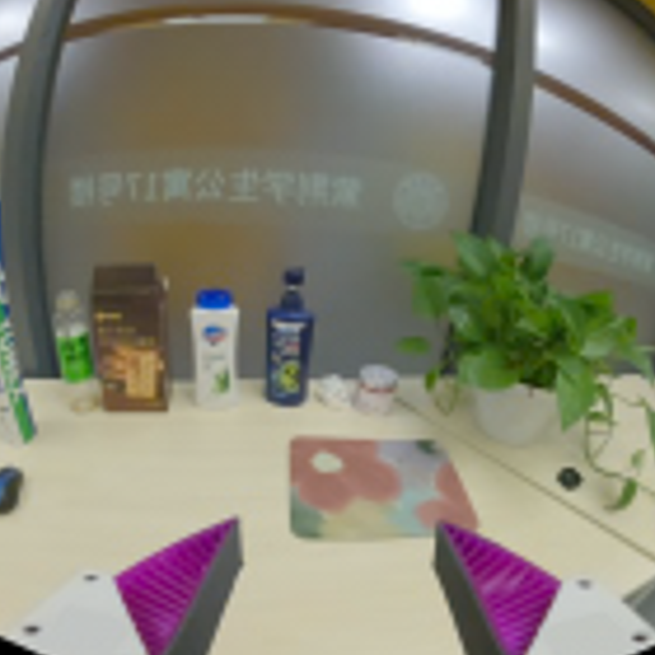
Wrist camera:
Question: distance between point (521, 493) and point (236, 123), in centimetres? Number only.
Answer: 81.4

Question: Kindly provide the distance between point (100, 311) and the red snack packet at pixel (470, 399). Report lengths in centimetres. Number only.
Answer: Not in the image

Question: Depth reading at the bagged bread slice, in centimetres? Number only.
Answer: Not in view

Question: Estimate the distance between the camera and the small dark mouse. Report lengths in centimetres. Number only.
Answer: 38.8

Question: Locate a white bottle with one point.
Answer: (217, 343)

Question: Of the two, point (390, 573) and point (559, 343), which is closest to the camera?
Answer: point (390, 573)

Question: Compared to the brown box at pixel (133, 334), how much farther from the lens is point (273, 212), in centimetres? Number only.
Answer: 18.7

